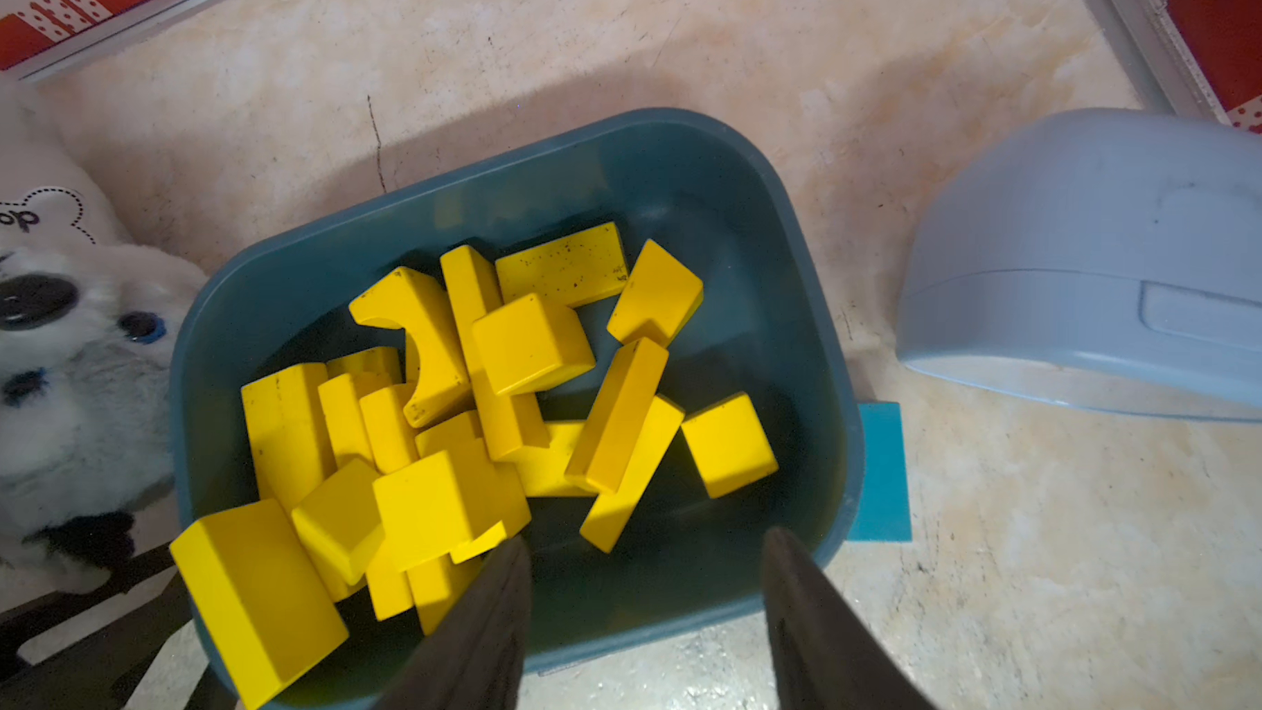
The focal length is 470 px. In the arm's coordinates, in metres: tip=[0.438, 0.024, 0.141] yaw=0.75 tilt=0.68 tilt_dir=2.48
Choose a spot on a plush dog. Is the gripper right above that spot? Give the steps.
Plush dog: at (107, 297)
Going straight down, the gripper lands at: (677, 486)
Error right in the picture: about -0.221 m
Error up in the picture: about 0.071 m
Picture right, in the arm's axes = (cos(yaw), sin(yaw)) = (cos(0.75), sin(0.75)) = (0.732, 0.682)
Picture up, in the arm's axes = (-sin(yaw), cos(yaw)) = (-0.682, 0.732)
Move = error right * picture right + error up * picture up = -0.221 * (0.732, 0.682) + 0.071 * (-0.682, 0.732) = (-0.210, -0.099) m
New position = tip + move = (0.438, 0.024) + (-0.210, -0.099) = (0.228, -0.075) m
Distance to move = sqrt((-0.210)^2 + (-0.099)^2) = 0.232 m
Lined up (within 0.02 m)? 0.232 >= 0.02, so no
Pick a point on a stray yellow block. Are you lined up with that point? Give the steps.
Stray yellow block: at (250, 578)
Going straight down, the gripper lands at: (677, 486)
Error right in the picture: about -0.146 m
Error up in the picture: about -0.023 m
Picture right, in the arm's axes = (cos(yaw), sin(yaw)) = (cos(0.75), sin(0.75)) = (0.732, 0.682)
Picture up, in the arm's axes = (-sin(yaw), cos(yaw)) = (-0.682, 0.732)
Move = error right * picture right + error up * picture up = -0.146 * (0.732, 0.682) + (-0.023) * (-0.682, 0.732) = (-0.091, -0.116) m
New position = tip + move = (0.438, 0.024) + (-0.091, -0.116) = (0.347, -0.092) m
Distance to move = sqrt((-0.091)^2 + (-0.116)^2) = 0.147 m
Lined up (within 0.02 m)? 0.147 >= 0.02, so no
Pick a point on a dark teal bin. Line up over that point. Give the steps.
Dark teal bin: at (656, 170)
Going straight down, the gripper lands at: (677, 486)
Error right in the picture: about -0.004 m
Error up in the picture: about 0.124 m
Picture right, in the arm's axes = (cos(yaw), sin(yaw)) = (cos(0.75), sin(0.75)) = (0.732, 0.682)
Picture up, in the arm's axes = (-sin(yaw), cos(yaw)) = (-0.682, 0.732)
Move = error right * picture right + error up * picture up = -0.004 * (0.732, 0.682) + 0.124 * (-0.682, 0.732) = (-0.087, 0.088) m
New position = tip + move = (0.438, 0.024) + (-0.087, 0.088) = (0.351, 0.112) m
Distance to move = sqrt((-0.087)^2 + 0.088^2) = 0.124 m
Lined up already (within 0.02 m)? 0.124 >= 0.02, so no
